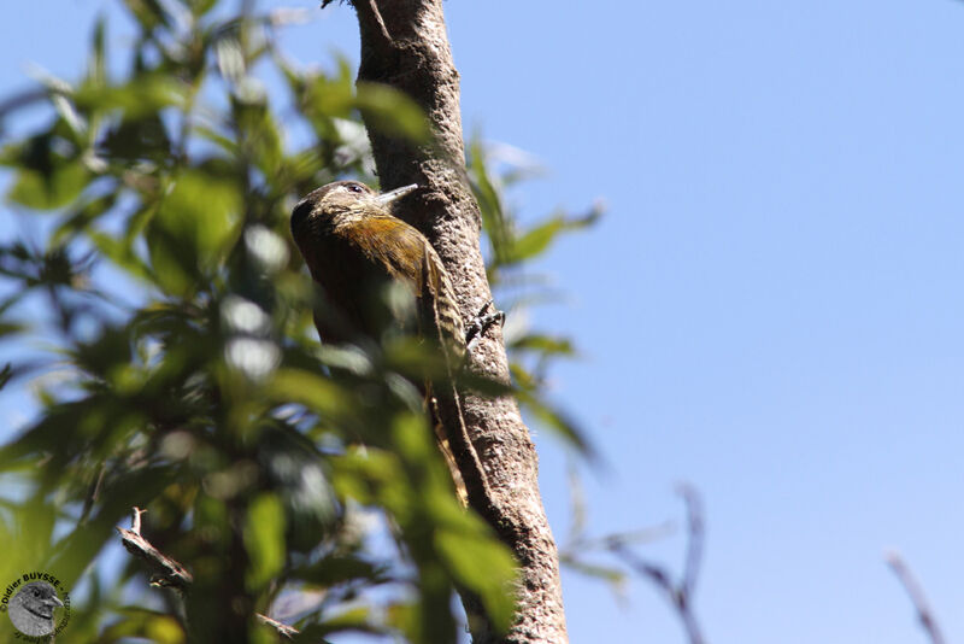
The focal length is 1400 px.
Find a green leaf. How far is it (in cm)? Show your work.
Pixel: (193, 230)
Opposite edges: (166, 291), (216, 179)
Size in pixels = sqrt((216 - 166)**2 + (291 - 179)**2) = 123 px
Real size ~ 3.9 cm
Depth = focal length * real size / size in pixels = 1400 * 3.9 / 123 = 44.4 cm
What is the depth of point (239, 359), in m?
0.403
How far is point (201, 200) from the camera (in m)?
0.440
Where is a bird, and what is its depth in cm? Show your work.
Pixel: (360, 282)
Opposite edges: (324, 186), (486, 487)
Size in pixels = sqrt((486 - 324)**2 + (487 - 186)**2) = 342 px
Real size ~ 15.9 cm
Depth = focal length * real size / size in pixels = 1400 * 15.9 / 342 = 65.1 cm
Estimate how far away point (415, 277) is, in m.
0.641
